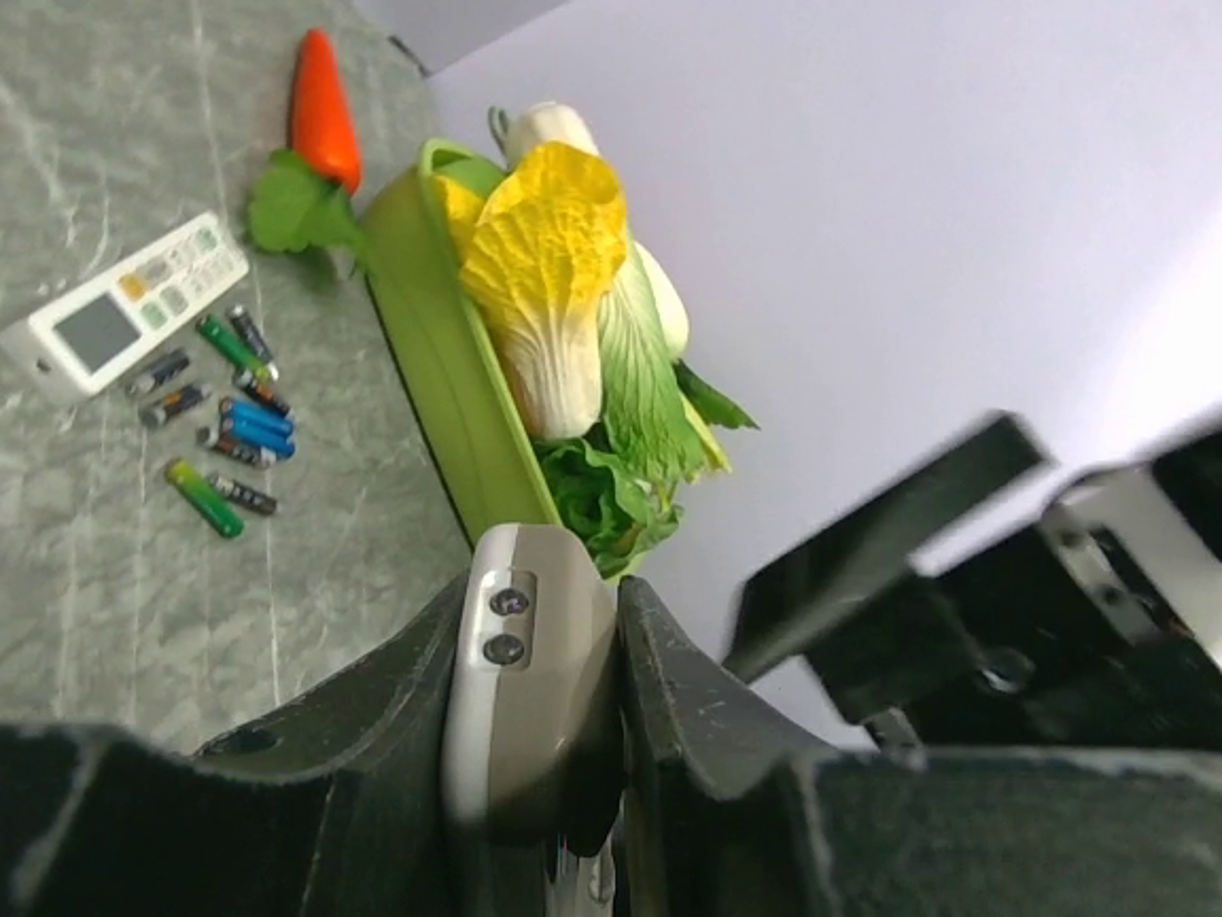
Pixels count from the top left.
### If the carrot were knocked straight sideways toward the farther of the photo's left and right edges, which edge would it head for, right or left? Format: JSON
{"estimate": "right"}

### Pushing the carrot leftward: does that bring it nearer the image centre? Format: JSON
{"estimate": "no"}

